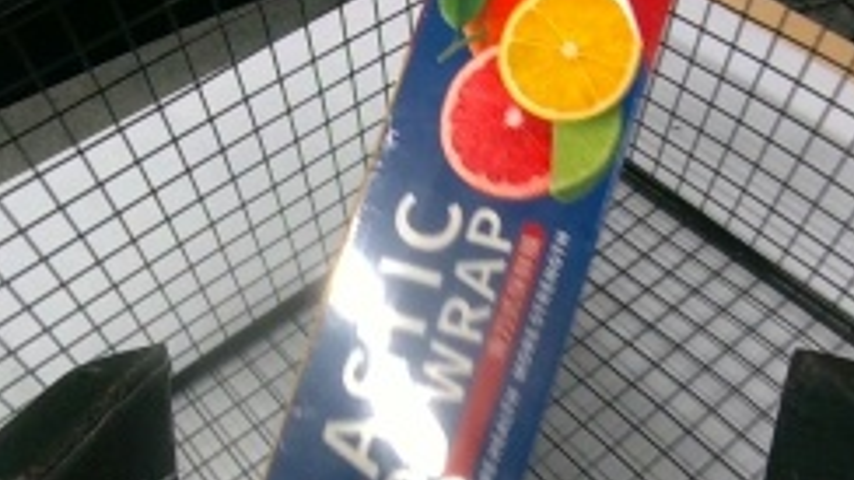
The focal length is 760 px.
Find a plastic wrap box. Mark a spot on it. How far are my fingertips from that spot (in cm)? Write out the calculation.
Where the fingertips would meet: pixel (454, 401), depth ≈ 11.2 cm
Plastic wrap box: pixel (425, 411), depth ≈ 15.4 cm
Forward = object depth − fingertip depth = 15.4 − 11.2 = 4.2 cm
Right of the fingertips ≈ -0.3 cm
Down from the fingertips ≈ 0.5 cm
Straight-line distance = √(forward² + right² + down²) = √(4.2² + (-0.3)² + 0.5²) = 4.2 cm
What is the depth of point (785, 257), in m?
0.302
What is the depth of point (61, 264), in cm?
33.1
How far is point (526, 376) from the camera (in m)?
0.153
